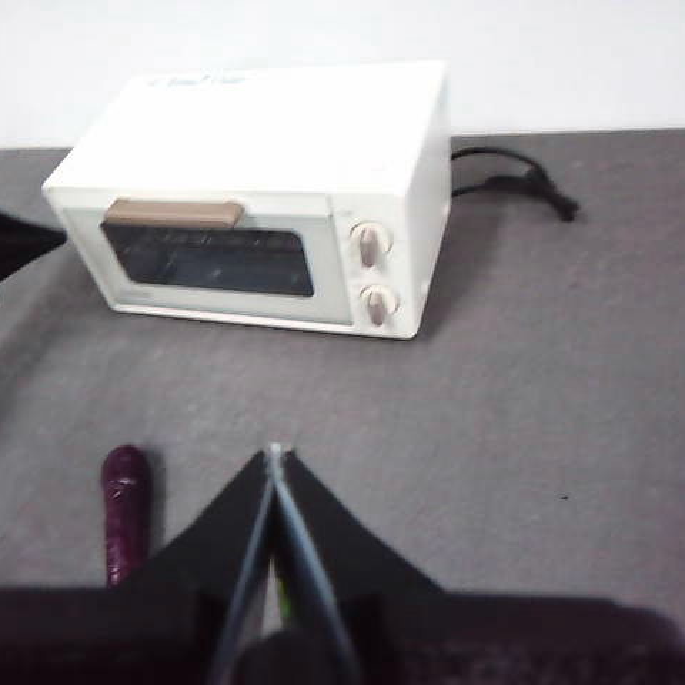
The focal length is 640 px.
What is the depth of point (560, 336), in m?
0.64
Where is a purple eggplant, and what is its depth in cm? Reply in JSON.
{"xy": [127, 471], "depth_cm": 59.3}
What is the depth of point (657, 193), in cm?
74.2
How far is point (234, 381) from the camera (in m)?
0.69
